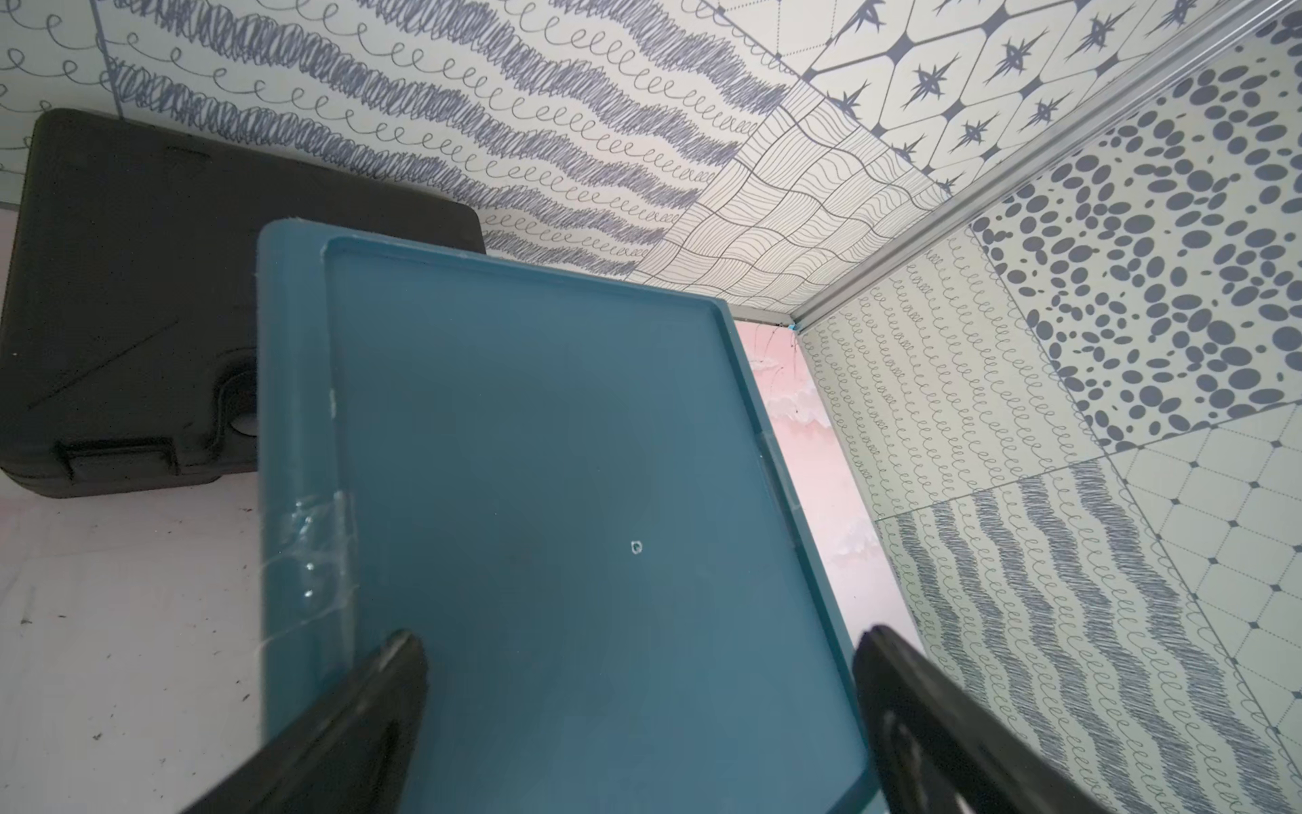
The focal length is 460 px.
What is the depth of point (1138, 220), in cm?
51.2
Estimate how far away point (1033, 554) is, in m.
0.584
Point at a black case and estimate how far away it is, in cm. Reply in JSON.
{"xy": [140, 317], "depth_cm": 22.4}
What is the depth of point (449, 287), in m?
0.146
